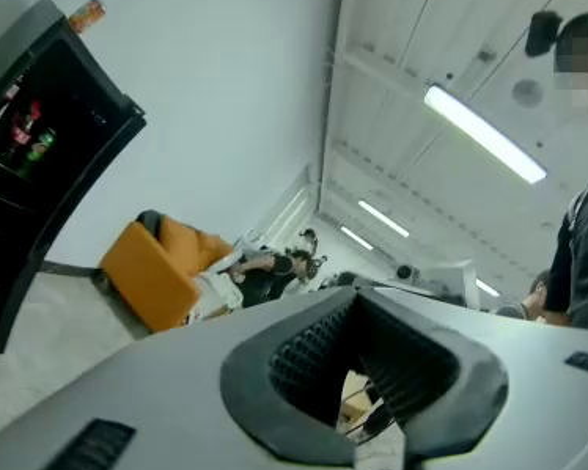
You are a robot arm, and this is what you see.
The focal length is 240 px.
Question: please estimate depth for the spot at (321, 231)
Give it in metres.
Answer: ~5.26 m.

Question: closest to cam between the spot at (222, 178) and the spot at (220, 206)?
Answer: The spot at (222, 178).

Question: depth of the spot at (327, 235) relative to the spot at (286, 124), how much more
Give it in metres.
Answer: ~2.81 m.

Question: What depth does the camera see the spot at (441, 74) at? Give it in metres.
Answer: ~1.46 m.

Question: How far is the spot at (418, 197) from where the picture was taken? Give it in metres.
Answer: ~3.44 m.

Question: Checking: how far is the spot at (220, 206) from the spot at (418, 197)? Give it in metres.
Answer: ~2.93 m.

Question: How far from the spot at (441, 74) is the spot at (286, 124)? Give it in metres.
Answer: ~1.66 m.

